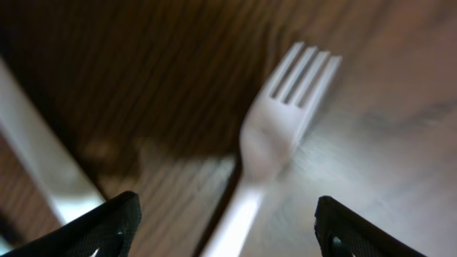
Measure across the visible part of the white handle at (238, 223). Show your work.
Real span ~ 1.7 cm
Endpoints: (223, 215), (249, 229)
Apparent span = sqrt((249 - 223)**2 + (229 - 215)**2) = 30 px
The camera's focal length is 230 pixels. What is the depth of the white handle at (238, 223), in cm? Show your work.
Depth = focal length * real span / apparent span = 230 * 1.7 / 30 = 13.0 cm
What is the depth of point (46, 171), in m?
0.110
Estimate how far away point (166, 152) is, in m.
0.111
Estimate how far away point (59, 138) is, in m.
0.105
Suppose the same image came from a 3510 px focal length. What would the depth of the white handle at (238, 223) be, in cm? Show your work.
Depth = focal length * real span / apparent span = 3510 * 1.7 / 30 = 198.9 cm
